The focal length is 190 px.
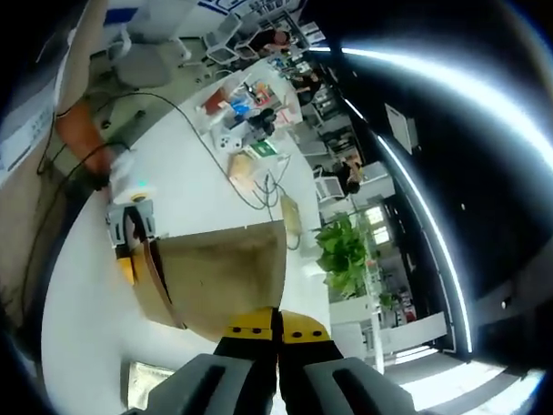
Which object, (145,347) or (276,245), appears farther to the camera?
(145,347)

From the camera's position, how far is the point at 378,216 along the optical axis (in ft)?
16.928

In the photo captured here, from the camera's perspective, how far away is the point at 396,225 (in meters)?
4.869

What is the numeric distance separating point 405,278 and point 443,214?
251.2cm

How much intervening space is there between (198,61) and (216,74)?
1.829 feet

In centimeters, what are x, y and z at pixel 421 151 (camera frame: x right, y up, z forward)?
(279.3, 113.5, 287.0)

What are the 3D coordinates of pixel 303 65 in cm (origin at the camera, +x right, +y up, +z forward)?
(76.0, 439.3, 472.2)

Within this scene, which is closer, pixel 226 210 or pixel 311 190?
pixel 226 210

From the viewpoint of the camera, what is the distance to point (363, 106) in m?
4.581

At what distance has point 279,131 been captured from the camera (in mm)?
1317

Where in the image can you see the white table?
(85, 302)

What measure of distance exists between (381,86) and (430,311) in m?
5.683

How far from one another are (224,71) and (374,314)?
4652 millimetres

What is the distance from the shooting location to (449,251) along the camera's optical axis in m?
2.513

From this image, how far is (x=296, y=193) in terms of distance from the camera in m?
1.222

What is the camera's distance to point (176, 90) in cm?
163.7

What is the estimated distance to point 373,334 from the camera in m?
2.327

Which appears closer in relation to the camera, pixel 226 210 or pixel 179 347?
pixel 179 347
